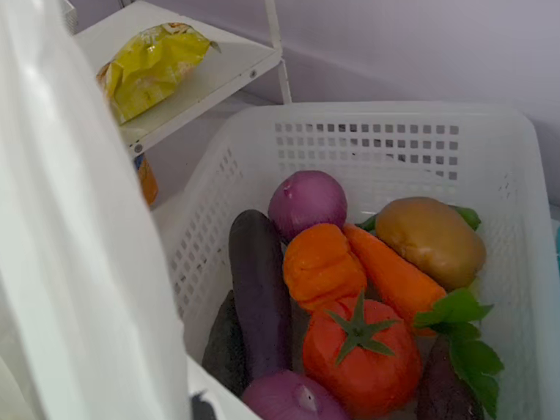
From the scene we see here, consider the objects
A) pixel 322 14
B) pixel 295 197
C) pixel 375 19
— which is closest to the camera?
pixel 295 197

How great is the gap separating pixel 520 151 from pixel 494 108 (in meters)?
0.05

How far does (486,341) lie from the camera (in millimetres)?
378

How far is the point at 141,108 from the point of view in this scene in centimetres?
41.7

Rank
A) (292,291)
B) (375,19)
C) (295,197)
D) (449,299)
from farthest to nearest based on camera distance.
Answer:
1. (375,19)
2. (295,197)
3. (292,291)
4. (449,299)

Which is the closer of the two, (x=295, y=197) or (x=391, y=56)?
(x=295, y=197)

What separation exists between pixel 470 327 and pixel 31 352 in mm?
355

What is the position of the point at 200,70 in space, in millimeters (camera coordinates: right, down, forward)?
(-78, -127, 462)

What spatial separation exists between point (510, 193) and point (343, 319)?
160 mm

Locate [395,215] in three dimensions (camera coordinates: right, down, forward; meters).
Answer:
(0.093, 0.002, 0.455)

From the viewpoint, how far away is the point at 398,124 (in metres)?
0.47

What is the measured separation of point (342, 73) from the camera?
60.4 cm

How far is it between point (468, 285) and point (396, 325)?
8.7cm

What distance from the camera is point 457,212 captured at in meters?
0.45

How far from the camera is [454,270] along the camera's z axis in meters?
0.42

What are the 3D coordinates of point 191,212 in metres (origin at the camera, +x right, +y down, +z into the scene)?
(-0.079, 0.002, 0.428)

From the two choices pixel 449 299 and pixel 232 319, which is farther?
pixel 232 319

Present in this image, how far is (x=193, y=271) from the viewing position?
1.388 feet

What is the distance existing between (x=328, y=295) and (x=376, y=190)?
14.7 cm

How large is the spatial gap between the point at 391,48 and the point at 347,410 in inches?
13.56

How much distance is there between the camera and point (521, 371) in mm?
329

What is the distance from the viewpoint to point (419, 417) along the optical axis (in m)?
0.36
